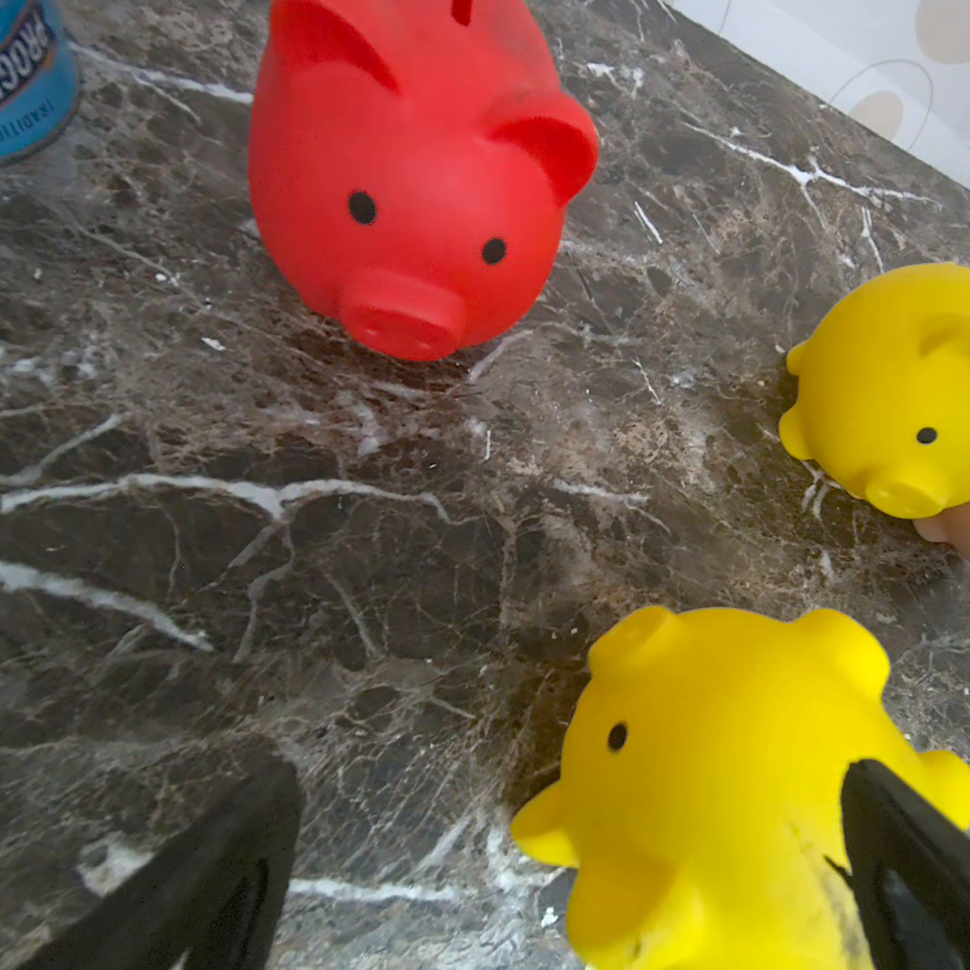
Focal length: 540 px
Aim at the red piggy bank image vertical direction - Up
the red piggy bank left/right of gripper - Left
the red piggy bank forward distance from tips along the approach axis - 9.8 cm
